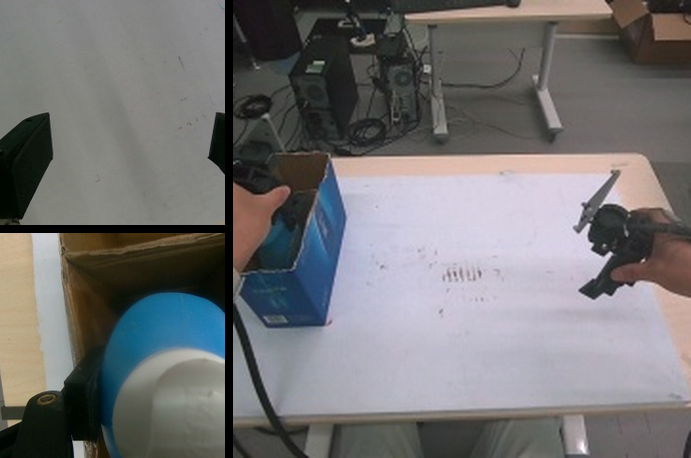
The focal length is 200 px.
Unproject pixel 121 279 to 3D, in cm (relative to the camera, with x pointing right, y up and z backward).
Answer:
(0.7, 4.8, -14.8)

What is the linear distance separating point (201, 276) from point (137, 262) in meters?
0.09

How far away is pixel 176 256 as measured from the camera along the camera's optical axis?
0.366ft

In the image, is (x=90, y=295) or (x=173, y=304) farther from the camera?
(x=90, y=295)

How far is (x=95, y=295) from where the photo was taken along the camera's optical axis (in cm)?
13.9

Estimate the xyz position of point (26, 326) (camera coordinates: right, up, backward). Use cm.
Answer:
(-12.4, 2.8, -32.1)

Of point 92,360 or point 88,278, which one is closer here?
point 92,360

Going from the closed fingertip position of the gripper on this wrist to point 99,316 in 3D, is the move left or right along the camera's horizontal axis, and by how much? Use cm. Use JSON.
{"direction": "left", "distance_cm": 3.6}

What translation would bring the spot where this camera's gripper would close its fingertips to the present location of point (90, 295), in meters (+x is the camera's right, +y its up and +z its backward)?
(-0.041, 0.039, -0.021)

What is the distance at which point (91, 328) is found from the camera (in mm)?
114

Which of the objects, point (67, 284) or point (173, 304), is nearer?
point (173, 304)

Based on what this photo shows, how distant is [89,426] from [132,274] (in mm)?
103

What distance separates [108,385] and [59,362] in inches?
9.10

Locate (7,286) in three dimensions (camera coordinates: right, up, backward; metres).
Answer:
(-0.152, 0.086, -0.326)

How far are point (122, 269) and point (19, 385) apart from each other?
27.6 centimetres

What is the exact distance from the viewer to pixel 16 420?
33.5 cm

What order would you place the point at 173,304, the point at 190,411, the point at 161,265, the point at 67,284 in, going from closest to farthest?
1. the point at 190,411
2. the point at 173,304
3. the point at 67,284
4. the point at 161,265

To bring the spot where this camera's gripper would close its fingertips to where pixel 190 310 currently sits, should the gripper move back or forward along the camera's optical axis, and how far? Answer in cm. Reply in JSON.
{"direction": "back", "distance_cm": 3.2}

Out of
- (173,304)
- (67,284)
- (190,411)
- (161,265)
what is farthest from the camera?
(161,265)

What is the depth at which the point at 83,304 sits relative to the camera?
11.9cm

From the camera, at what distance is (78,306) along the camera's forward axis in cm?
11.2

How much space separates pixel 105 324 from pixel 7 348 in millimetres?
234

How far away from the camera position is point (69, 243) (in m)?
0.11

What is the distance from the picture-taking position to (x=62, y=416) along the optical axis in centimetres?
6.5

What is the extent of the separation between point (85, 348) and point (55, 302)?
219mm

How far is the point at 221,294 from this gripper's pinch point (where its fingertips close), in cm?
7.8

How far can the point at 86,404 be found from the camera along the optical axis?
0.07 metres
